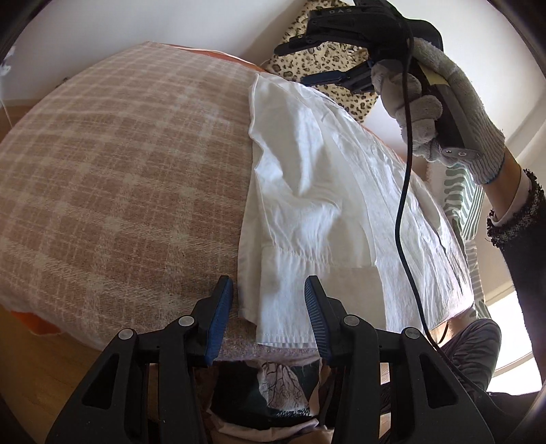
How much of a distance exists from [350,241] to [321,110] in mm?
370

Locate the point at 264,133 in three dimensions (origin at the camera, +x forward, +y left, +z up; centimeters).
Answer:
(22.0, 0.5, 10.4)

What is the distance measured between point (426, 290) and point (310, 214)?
0.781ft

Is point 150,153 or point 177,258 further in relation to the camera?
point 150,153

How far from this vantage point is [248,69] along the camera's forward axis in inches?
16.35

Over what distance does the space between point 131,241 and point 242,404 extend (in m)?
0.364

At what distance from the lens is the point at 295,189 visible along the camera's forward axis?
0.188 metres

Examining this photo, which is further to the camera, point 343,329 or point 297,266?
point 297,266

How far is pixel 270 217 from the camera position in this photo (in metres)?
0.150

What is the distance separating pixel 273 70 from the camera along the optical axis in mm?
477

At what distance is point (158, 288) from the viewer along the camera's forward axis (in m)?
0.105

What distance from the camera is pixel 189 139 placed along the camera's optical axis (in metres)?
0.188

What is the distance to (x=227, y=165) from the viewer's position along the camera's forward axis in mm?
187

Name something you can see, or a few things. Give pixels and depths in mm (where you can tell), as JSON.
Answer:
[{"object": "green-patterned pillow", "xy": [468, 202]}, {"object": "white shirt", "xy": [324, 191], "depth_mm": 204}, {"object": "sleeve cuff", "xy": [290, 307], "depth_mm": 122}, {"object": "pink-and-beige checked bedcover", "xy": [119, 178], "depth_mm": 128}]

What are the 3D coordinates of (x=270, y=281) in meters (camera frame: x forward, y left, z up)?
(0.125, -0.001, -0.034)

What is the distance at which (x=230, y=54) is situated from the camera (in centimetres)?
49.9

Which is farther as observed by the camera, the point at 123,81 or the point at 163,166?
the point at 123,81
